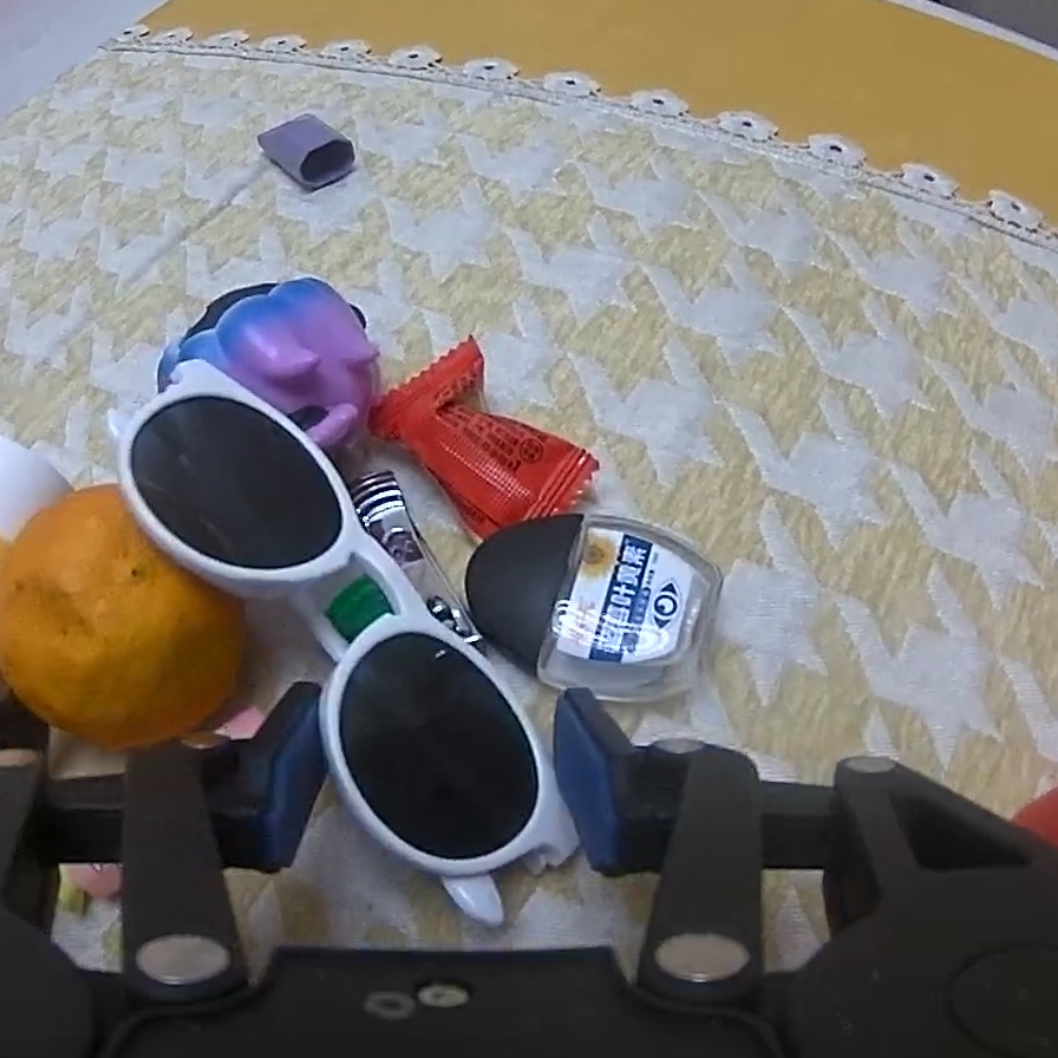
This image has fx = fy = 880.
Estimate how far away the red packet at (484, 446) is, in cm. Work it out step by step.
True size ≈ 4.6 cm
Edges: (414, 376), (552, 514)
Apparent size = √((552 − 414)² + (514 − 376)²) = 195 px
Depth = focal length × true size ÷ apparent size = 880 × 4.6 ÷ 195 = 20.8 cm
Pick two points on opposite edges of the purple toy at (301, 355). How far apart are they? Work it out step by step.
True size ≈ 4.4 cm
Edges: (201, 318), (378, 385)
Apparent size = √((378 − 201)² + (385 − 318)²) = 189 px
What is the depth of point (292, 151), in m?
0.28
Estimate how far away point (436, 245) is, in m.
0.27
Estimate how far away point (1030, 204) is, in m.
0.26
